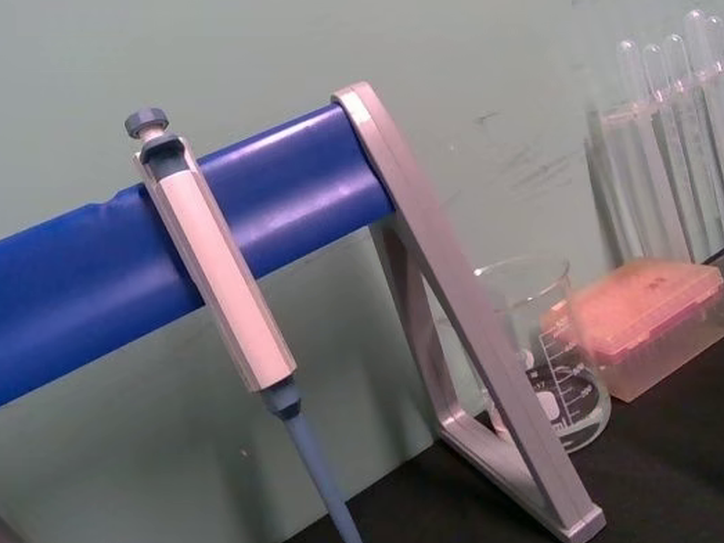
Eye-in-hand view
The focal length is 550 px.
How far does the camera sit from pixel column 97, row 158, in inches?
Looks like 16.1 in.
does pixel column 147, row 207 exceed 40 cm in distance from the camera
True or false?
false
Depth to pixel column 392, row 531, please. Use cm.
Maybe 42.1 cm.
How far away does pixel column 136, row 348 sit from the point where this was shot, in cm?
Close to 42.3 cm.
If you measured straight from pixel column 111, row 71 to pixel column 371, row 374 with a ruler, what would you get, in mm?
roughly 318 mm
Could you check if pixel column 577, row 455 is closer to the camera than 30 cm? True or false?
false
